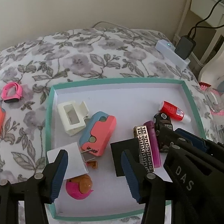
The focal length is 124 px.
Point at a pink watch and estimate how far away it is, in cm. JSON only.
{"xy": [12, 92], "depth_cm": 25.4}
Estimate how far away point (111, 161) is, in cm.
19.4
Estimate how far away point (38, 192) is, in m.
0.060
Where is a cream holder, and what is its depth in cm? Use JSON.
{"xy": [72, 117], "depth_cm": 19.7}
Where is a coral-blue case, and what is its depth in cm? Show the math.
Position in the image: (98, 133)
Edge pixels: (88, 152), (106, 113)
Apparent span = √((106 - 88)² + (152 - 113)²) = 43 px
True span ≈ 7.0 cm
Depth = focal length × true span / apparent span = 124 × 7.0 / 43 = 20.2 cm
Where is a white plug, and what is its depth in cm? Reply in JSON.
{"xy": [73, 161], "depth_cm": 14.2}
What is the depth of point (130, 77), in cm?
26.3
